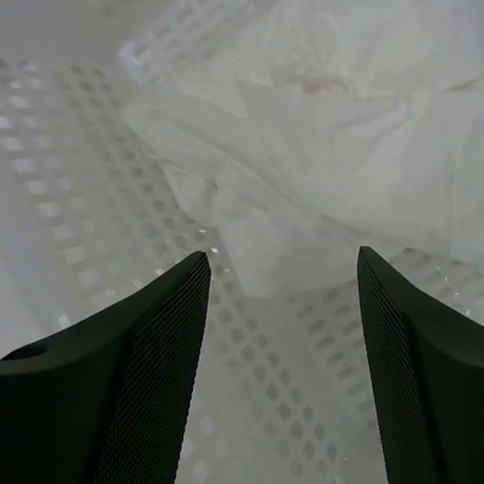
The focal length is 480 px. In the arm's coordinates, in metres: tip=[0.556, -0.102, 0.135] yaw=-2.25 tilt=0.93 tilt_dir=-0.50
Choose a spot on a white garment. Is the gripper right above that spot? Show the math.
White garment: at (356, 121)
Going straight down, the gripper lands at: (335, 242)
Gap right in the image ≈ 0.014 m
Gap up in the image ≈ 0.060 m
Image right, in the arm's axes = (cos(yaw), sin(yaw)) = (cos(-2.25), sin(-2.25)) = (-0.628, -0.778)
Image up, in the arm's axes = (-sin(yaw), cos(yaw)) = (0.778, -0.628)
Move = gap right × image right + gap up × image up = 0.014 × (-0.628, -0.778) + 0.060 × (0.778, -0.628) = (0.038, -0.049) m
Goal = tip + move = (0.556, -0.102) + (0.038, -0.049) = (0.594, -0.151) m
Distance to move = √(0.038² + (-0.049)²) = 0.062 m
Lined up (within 0.02 m)? 0.062 ≥ 0.02, so no
